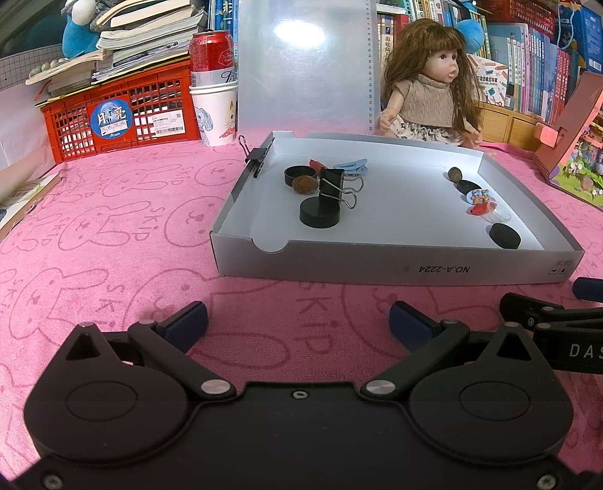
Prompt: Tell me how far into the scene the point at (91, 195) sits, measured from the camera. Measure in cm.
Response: About 28.7 centimeters.

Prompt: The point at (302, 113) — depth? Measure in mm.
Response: About 403 millimeters.

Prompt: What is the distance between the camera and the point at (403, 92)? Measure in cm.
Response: About 38.6 centimeters.

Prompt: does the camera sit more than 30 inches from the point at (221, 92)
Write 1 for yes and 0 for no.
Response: 0

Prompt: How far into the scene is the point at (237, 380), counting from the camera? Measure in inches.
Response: About 4.9 inches.

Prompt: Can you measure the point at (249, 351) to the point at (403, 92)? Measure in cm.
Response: About 42.9 centimeters.

